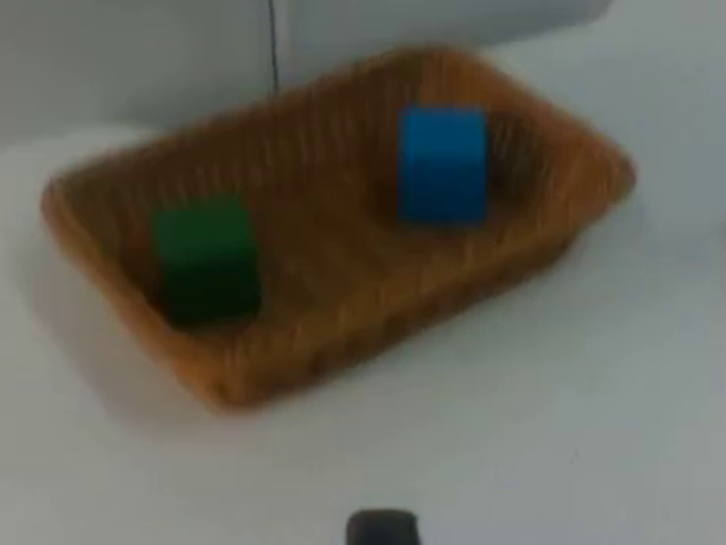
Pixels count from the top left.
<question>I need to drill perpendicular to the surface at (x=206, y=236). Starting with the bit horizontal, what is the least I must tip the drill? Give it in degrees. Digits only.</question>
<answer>89</answer>
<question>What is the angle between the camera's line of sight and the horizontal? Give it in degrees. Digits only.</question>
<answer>40</answer>
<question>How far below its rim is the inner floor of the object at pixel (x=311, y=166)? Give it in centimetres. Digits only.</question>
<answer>5.5</answer>
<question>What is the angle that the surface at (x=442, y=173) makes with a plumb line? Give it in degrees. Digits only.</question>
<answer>2</answer>
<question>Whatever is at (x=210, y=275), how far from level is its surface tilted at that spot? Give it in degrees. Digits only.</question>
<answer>88</answer>
